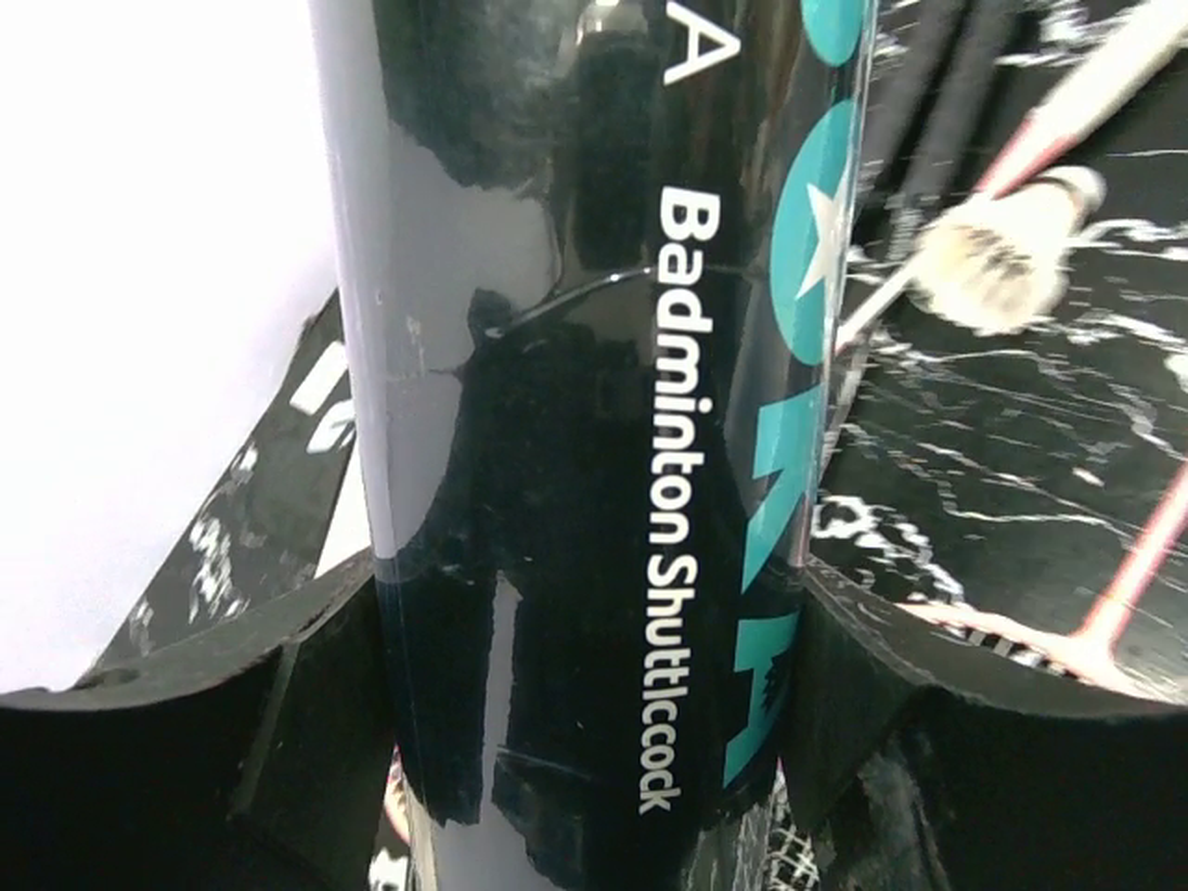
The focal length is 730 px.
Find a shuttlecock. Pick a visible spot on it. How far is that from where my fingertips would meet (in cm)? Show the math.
Where the fingertips would meet: pixel (587, 546), depth ≈ 14.9 cm
Shuttlecock: pixel (988, 264), depth ≈ 36.8 cm
Forward = object depth - fingertip depth = 36.8 - 14.9 = 21.9 cm
Right of the fingertips ≈ 20.3 cm
Down from the fingertips ≈ -11.6 cm
Distance = √(forward² + right² + down²) = √(21.9² + 20.3² + (-11.6)²) = 32.0 cm
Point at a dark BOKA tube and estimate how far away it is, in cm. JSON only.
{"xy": [596, 195], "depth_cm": 6.8}
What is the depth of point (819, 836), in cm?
9.6
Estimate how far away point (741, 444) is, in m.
0.08
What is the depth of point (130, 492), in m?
0.62
